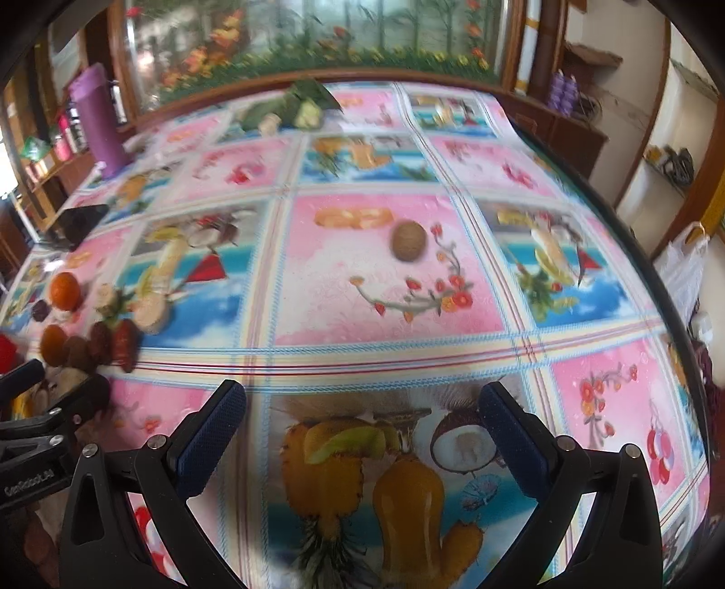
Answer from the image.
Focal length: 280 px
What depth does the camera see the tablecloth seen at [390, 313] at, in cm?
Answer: 14.4 centimetres.
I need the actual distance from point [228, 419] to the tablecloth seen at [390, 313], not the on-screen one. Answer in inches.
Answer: 3.7 inches.
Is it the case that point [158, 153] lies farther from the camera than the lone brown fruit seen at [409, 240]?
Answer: Yes.
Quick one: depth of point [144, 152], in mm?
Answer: 338 millimetres.
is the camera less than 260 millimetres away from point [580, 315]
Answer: Yes.
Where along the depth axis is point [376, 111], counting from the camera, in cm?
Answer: 34.6 centimetres.
